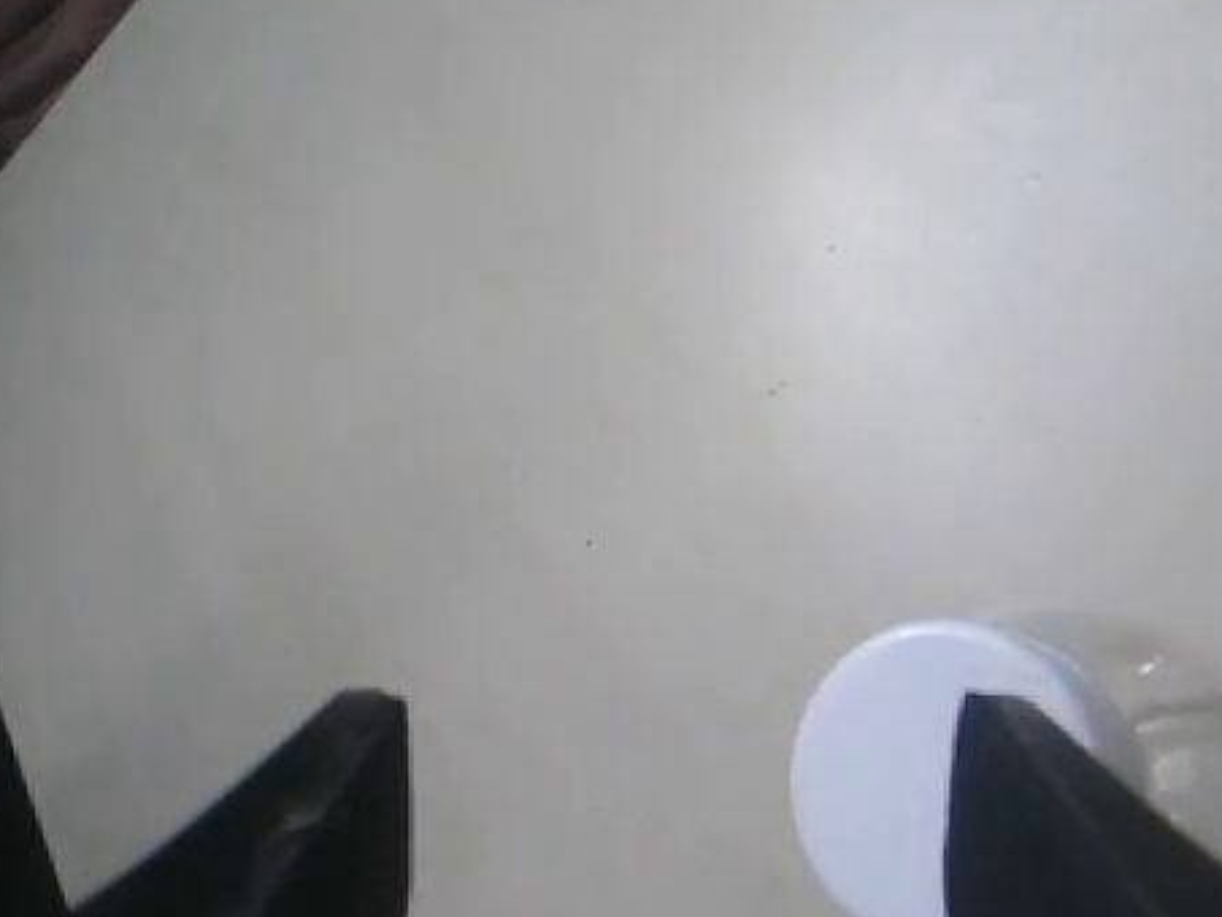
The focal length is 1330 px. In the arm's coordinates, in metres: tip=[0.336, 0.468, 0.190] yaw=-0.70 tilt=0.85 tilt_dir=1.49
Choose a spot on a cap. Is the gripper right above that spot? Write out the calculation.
Cap: at (890, 783)
Going straight down, the gripper lands at: (883, 803)
Error right in the picture ≈ 0.001 m
Error up in the picture ≈ 0.002 m
Picture right, in the arm's axes = (cos(yaw), sin(yaw)) = (cos(-0.70), sin(-0.70)) = (0.765, -0.644)
Picture up, in the arm's axes = (-sin(yaw), cos(yaw)) = (0.644, 0.765)
Move = error right · picture right + error up · picture up = 0.001 · (0.765, -0.644) + 0.002 · (0.644, 0.765) = (0.002, 0.001) m
New position = tip + move = (0.336, 0.468) + (0.002, 0.001) = (0.338, 0.469) m
Distance to move = √(0.002² + 0.001²) = 0.002 m
Lined up (within 0.02 m)? 0.002 < 0.02, so yes
